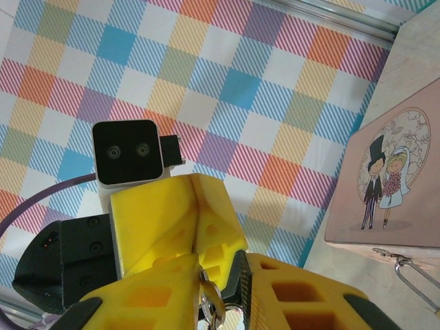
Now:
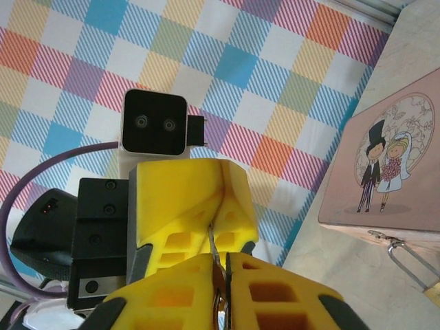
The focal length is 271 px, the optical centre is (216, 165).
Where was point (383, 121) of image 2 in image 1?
[382, 136]
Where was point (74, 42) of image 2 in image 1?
[87, 74]
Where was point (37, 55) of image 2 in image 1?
[53, 87]
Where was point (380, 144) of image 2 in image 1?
[380, 159]
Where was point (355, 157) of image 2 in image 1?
[358, 173]
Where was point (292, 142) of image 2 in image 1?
[299, 160]
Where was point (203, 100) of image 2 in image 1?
[209, 123]
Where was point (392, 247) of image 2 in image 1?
[398, 266]
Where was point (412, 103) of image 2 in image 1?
[408, 118]
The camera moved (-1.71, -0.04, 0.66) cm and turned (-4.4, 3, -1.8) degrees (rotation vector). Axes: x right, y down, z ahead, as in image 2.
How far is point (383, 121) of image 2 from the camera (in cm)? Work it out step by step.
In image 1: (382, 136)
Lens distortion: small
Without the rotation = (382, 136) rotated by (4.4, -3, 1.8) degrees = (366, 121)
Shift in x = 366 − 383 = -17 px
Pixels from centre = 366 − 216 = 150 px
Depth = (focal length × move right − pixels from centre × move ahead) / shift = (271 × (-1.71) − 150 × 0.66) / (-17) = (-463.41 − 99) / (-17) = -562.41 / (-17) = 33.1 cm
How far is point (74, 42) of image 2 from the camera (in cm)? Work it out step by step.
In image 1: (87, 74)
Lens distortion: small
Without the rotation = (87, 74) rotated by (4.4, -3, 1.8) degrees = (68, 43)
Shift in x = 68 − 74 = -6 px, too small to triangulate
Depth ≈ 67.5 cm
